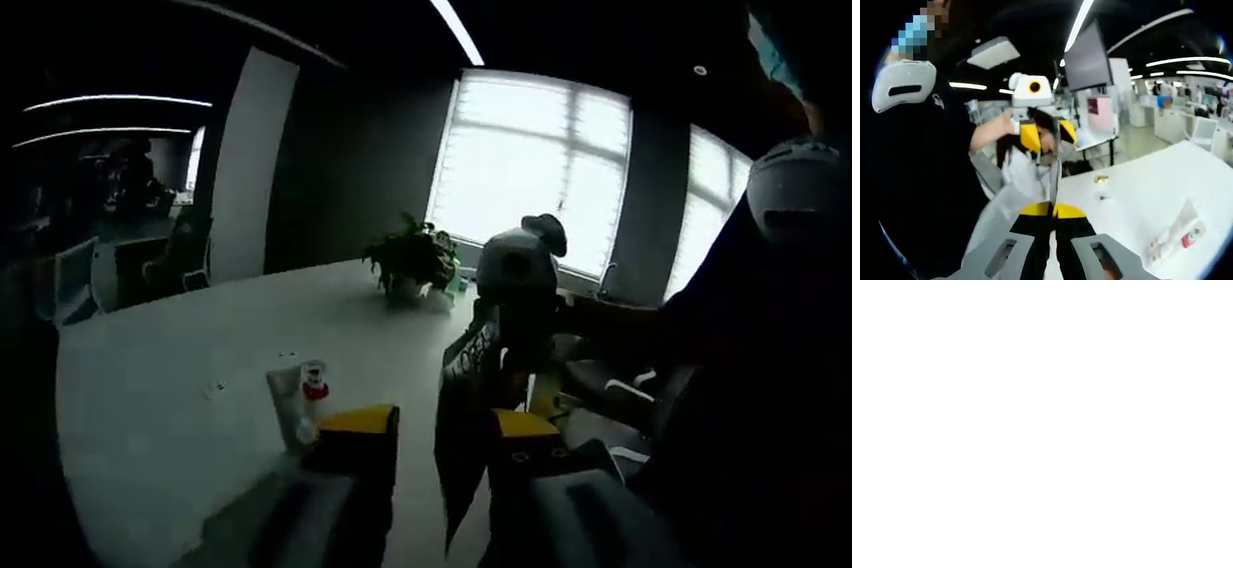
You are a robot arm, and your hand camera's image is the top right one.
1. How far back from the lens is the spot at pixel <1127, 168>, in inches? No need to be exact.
I'd estimate 23 inches.
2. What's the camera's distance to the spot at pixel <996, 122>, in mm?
Looks like 310 millimetres.
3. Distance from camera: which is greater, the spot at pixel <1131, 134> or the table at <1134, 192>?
the spot at pixel <1131, 134>
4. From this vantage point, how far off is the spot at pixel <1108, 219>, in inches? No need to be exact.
Its depth is about 14 inches.
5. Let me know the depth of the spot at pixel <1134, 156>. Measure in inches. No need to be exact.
77 inches or so.
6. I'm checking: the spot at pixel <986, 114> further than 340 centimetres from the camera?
yep
